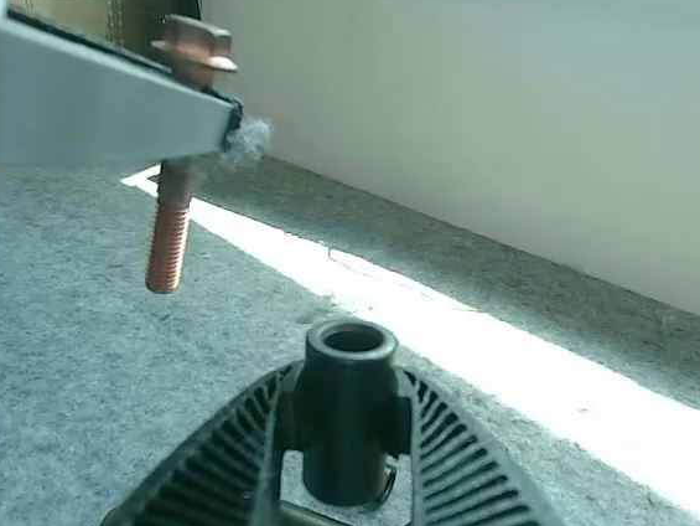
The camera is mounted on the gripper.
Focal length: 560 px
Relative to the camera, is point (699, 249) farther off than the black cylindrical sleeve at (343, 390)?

yes

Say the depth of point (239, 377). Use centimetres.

34 cm

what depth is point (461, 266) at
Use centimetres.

48 cm

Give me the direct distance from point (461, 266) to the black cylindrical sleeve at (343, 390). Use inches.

15 in

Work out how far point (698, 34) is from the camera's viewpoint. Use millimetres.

374 mm

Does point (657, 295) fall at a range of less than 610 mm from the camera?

yes

